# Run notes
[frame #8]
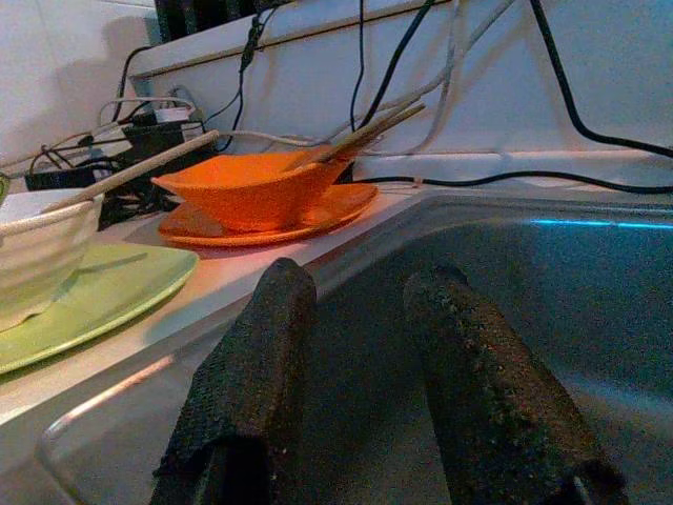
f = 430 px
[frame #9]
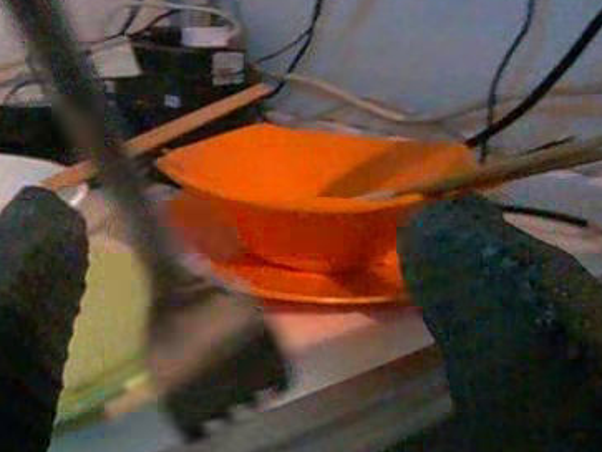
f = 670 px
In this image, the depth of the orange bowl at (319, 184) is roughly 45 cm.
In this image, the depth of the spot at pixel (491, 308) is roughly 8 cm.
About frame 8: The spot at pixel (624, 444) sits 32 cm from the camera.
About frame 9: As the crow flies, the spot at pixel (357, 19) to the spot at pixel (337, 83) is 6 cm.
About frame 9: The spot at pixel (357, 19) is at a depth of 59 cm.
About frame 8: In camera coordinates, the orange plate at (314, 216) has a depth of 38 cm.
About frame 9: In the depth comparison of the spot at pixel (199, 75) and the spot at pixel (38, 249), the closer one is the spot at pixel (38, 249).
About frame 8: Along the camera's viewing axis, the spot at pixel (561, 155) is 40 cm out.
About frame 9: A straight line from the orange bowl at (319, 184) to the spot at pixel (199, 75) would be 26 cm long.
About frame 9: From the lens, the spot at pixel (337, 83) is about 62 cm away.
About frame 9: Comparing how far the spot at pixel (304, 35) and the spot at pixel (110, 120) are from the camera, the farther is the spot at pixel (304, 35).
